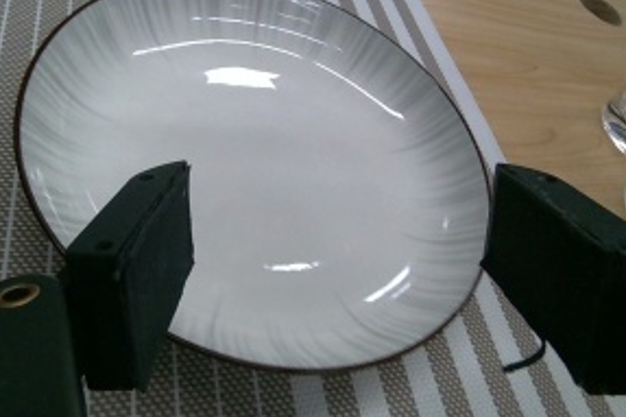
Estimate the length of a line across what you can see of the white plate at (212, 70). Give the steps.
Actual size ≈ 17.3 cm
Edge pixels: (69, 20), (448, 319)
Size in the image = √((448 − 69)² + (319 − 20)²) = 483 px
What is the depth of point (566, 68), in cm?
35.6
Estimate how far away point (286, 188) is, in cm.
20.5
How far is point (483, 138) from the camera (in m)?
0.270
